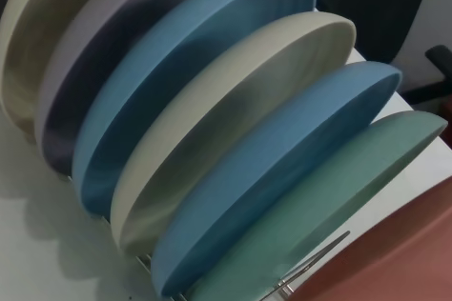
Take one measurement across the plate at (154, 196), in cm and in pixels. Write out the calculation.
True size ≈ 16.3 cm
Opposite edges: (111, 225), (328, 13)
Size in pixels = sqrt((328 - 111)^2 + (225 - 13)^2) = 303 px
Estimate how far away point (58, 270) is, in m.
0.394
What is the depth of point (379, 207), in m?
0.573
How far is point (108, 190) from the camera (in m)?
0.371
